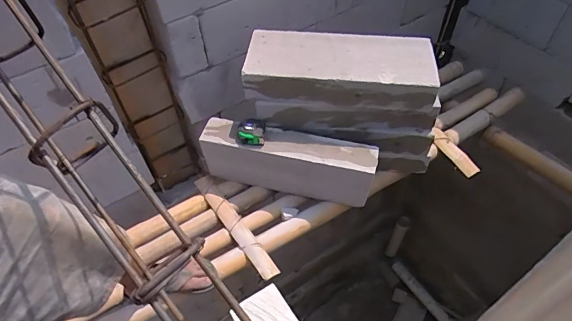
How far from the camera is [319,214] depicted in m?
1.303

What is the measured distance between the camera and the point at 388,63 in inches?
43.62

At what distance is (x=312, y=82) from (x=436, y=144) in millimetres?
616

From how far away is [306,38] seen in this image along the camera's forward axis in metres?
1.228

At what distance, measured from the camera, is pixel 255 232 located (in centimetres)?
128.3

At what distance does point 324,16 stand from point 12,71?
1.014 meters

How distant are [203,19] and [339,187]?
67.2 centimetres

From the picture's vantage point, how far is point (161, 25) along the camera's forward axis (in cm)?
118.4

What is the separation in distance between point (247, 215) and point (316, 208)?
0.745 ft

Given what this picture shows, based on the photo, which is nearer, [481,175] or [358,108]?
[358,108]

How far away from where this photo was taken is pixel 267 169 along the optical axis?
1.238 meters

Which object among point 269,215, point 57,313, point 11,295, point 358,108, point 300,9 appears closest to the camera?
point 11,295

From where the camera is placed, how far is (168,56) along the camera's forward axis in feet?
4.181

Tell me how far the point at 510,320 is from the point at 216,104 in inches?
52.35

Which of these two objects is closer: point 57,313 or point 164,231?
point 57,313

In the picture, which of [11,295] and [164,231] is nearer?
[11,295]

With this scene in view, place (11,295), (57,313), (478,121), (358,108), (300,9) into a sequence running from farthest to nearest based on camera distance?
1. (478,121)
2. (300,9)
3. (358,108)
4. (57,313)
5. (11,295)

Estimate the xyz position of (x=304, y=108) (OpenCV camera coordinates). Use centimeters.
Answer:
(5.5, -15.6, 117.6)

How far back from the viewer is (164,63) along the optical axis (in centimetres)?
132.6

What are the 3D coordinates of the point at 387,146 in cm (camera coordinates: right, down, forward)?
(33.4, -4.7, 130.5)

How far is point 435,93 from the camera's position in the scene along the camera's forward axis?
1.084m

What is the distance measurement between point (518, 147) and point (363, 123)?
78.2cm

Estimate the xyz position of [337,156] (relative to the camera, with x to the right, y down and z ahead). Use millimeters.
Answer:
(152, -12, 1173)
